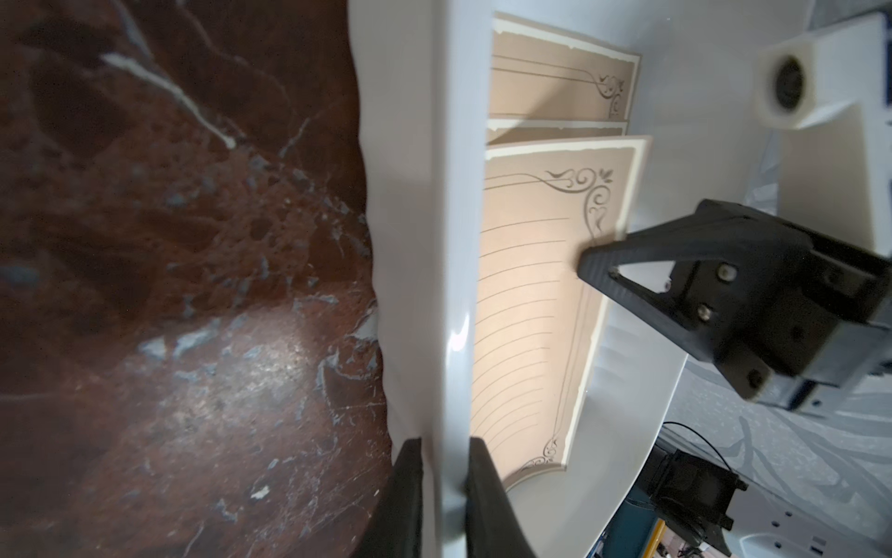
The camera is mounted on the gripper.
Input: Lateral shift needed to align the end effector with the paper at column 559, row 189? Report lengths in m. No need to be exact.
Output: right: 0.06 metres
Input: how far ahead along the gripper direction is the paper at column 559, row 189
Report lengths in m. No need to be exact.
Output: 0.10 metres
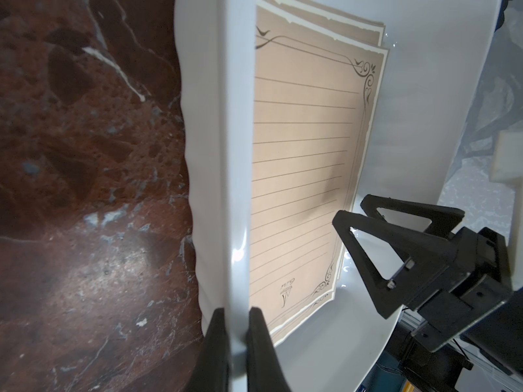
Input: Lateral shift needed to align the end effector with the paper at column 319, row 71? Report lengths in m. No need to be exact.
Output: right: 0.06 metres
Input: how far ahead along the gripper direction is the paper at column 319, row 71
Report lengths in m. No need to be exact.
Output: 0.12 metres
